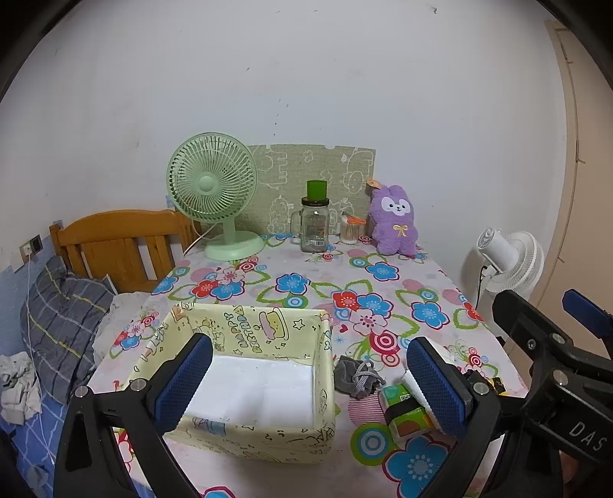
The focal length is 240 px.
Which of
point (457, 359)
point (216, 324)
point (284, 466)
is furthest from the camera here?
point (457, 359)

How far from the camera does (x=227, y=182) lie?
1.515 feet

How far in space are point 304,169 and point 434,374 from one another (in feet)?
2.229

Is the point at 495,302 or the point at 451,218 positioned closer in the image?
the point at 495,302

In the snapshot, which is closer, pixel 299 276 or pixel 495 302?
pixel 495 302

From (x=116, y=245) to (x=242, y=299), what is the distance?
0.712 meters

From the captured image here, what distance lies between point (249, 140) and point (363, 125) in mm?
342

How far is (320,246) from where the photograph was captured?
63.0 centimetres

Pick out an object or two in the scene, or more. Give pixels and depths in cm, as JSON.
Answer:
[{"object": "patterned board", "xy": [345, 169], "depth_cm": 66.6}, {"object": "yellow cartoon-print fabric box", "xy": [268, 433], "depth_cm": 14.0}, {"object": "wooden headboard", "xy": [115, 245], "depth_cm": 71.2}, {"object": "purple plush rabbit", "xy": [395, 222], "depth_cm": 61.4}, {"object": "green lid", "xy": [317, 189], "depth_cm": 57.0}, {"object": "grey drawstring pouch", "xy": [356, 377], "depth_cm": 25.2}]

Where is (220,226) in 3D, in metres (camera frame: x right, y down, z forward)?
(-0.290, -0.136, 0.733)

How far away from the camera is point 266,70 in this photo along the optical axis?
1.648ft

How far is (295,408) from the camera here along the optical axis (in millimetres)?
245

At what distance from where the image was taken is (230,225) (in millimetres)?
615

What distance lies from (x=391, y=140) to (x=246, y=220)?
1.736ft

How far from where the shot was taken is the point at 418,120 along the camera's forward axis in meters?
0.577

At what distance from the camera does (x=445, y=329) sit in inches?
14.50

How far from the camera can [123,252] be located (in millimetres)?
729

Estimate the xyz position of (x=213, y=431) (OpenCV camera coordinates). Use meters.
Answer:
(-0.074, 0.128, 0.141)
